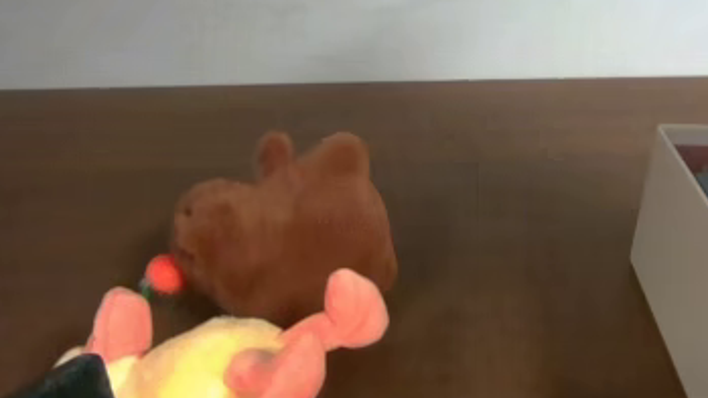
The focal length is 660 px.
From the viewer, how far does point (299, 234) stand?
33.1 cm

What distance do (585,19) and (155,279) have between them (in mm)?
438

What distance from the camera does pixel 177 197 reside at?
470mm

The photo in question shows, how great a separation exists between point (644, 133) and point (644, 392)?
277mm

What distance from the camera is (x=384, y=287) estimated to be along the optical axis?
35.3cm

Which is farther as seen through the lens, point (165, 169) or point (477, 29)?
point (477, 29)

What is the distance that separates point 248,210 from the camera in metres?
0.339

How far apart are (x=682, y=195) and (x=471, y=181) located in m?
0.184

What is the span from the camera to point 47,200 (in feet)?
1.557

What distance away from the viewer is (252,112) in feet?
1.888

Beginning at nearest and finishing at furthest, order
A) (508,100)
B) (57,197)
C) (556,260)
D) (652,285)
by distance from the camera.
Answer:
(652,285)
(556,260)
(57,197)
(508,100)

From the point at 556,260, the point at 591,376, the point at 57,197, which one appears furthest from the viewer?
the point at 57,197

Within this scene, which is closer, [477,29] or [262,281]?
[262,281]

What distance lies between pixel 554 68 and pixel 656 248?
315 millimetres

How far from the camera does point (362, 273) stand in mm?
336

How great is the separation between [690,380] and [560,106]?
319 mm

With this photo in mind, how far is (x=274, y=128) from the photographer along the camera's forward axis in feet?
1.800

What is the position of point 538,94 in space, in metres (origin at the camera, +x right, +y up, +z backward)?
(0.171, 0.096, -0.589)

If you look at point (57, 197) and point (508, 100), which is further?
point (508, 100)

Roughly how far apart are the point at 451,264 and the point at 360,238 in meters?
0.084

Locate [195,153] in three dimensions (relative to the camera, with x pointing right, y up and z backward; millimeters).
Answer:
(-119, 36, -521)

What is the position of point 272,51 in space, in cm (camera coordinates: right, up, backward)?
(-7.3, 13.5, -60.8)

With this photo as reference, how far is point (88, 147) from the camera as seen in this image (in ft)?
1.751
